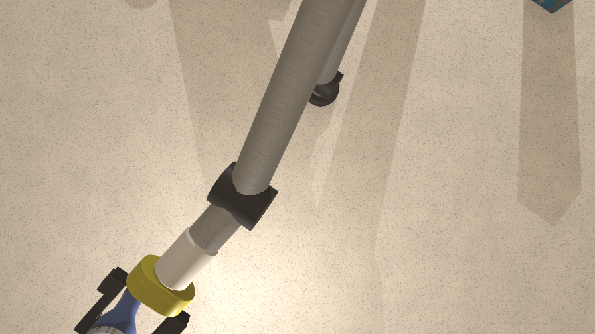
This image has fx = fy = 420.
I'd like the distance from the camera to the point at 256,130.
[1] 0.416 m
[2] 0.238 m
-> [1] 0.416 m
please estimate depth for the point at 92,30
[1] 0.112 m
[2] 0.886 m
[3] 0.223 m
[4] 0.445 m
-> [2] 0.886 m
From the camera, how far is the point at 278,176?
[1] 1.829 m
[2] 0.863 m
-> [2] 0.863 m
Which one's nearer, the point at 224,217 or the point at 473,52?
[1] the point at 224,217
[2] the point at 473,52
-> [1] the point at 224,217
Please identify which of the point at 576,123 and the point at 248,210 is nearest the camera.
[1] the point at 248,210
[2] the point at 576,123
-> [1] the point at 248,210
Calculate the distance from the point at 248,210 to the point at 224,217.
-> 0.032 m.
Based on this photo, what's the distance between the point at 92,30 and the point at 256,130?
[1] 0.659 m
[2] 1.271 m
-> [1] 0.659 m
